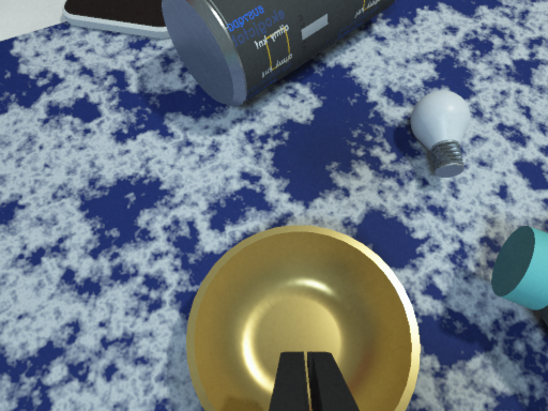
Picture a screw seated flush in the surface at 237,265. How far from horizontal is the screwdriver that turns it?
28 degrees
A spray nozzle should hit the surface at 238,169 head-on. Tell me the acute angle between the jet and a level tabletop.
90 degrees
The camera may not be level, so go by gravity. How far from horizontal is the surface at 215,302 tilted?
59 degrees
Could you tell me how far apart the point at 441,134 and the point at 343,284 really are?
8.9 centimeters
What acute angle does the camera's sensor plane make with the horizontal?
25 degrees
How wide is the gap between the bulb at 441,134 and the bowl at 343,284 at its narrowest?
6.0 centimeters
